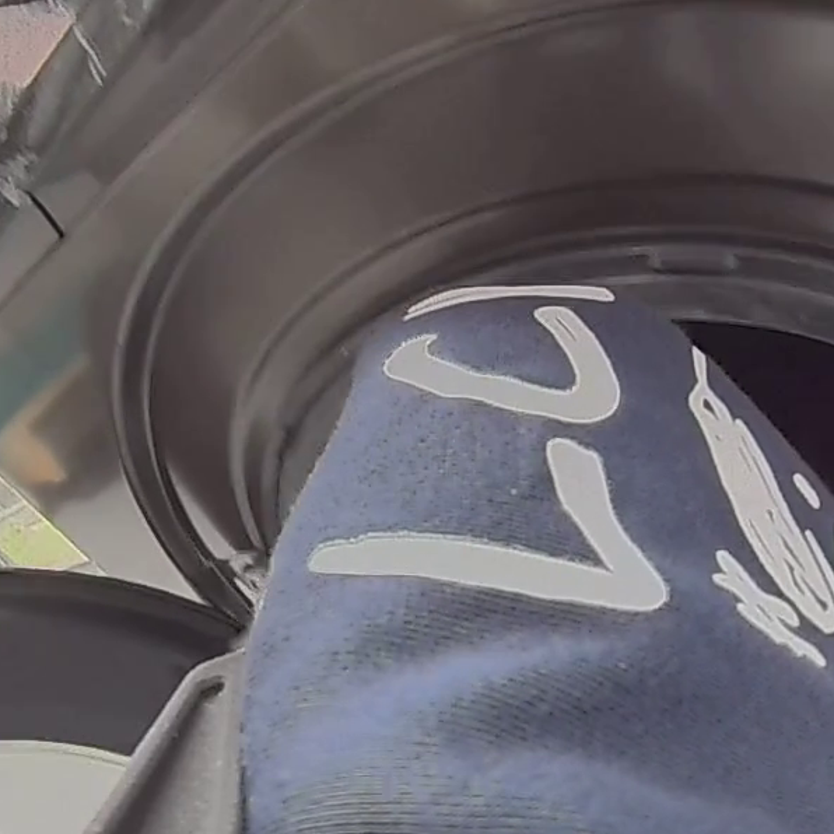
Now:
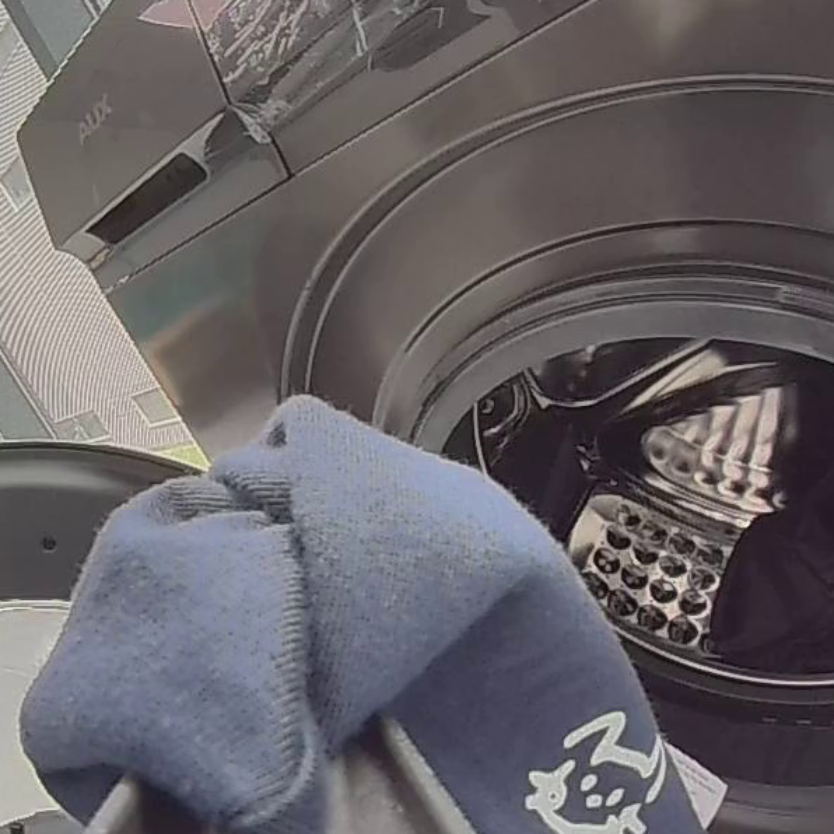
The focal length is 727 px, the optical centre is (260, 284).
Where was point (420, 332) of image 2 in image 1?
[256, 377]
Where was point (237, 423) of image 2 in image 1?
[106, 502]
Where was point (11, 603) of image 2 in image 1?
out of view
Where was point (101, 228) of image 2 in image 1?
out of view
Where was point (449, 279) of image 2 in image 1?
[271, 315]
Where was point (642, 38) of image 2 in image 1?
out of view
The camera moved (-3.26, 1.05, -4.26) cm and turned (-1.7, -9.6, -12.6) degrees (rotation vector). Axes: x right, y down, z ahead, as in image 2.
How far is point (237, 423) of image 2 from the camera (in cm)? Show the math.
In image 1: (106, 502)
Lens distortion: too large to triangulate
Depth by eye ≈ 43.2 cm
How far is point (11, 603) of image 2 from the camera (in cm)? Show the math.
In image 1: out of view, so can't triangulate
Depth by eye ≈ 36.6 cm
